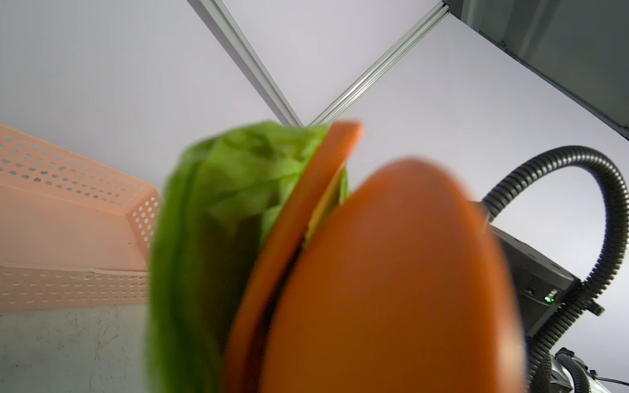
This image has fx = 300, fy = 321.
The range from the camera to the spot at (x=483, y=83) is 82.8 cm.
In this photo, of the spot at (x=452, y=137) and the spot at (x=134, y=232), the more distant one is the spot at (x=452, y=137).
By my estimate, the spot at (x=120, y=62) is 51.2 cm from the camera.
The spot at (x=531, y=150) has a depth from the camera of 75.8 cm.
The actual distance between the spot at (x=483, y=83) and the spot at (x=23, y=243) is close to 100.4 cm.
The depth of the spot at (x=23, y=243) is 37.0 cm.
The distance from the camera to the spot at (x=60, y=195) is 46.6 cm.
